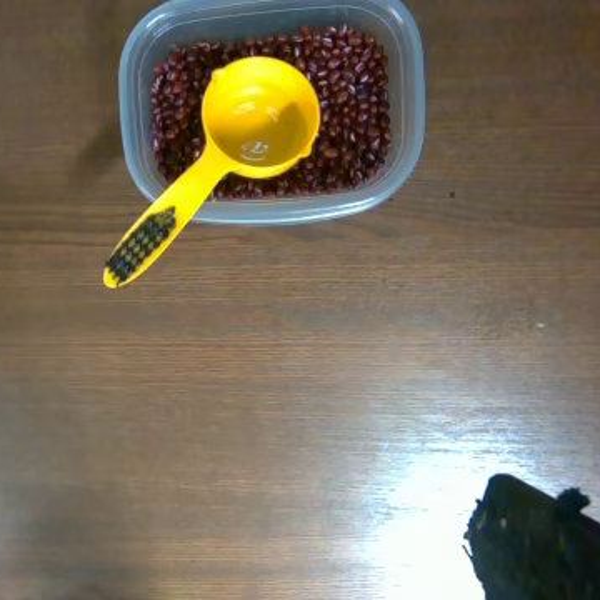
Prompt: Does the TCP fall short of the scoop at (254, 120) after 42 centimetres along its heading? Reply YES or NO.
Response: NO.

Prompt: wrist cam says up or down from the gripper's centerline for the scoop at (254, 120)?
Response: up

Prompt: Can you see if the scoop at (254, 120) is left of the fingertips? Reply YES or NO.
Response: NO.

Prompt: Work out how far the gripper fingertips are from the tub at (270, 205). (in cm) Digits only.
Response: 22

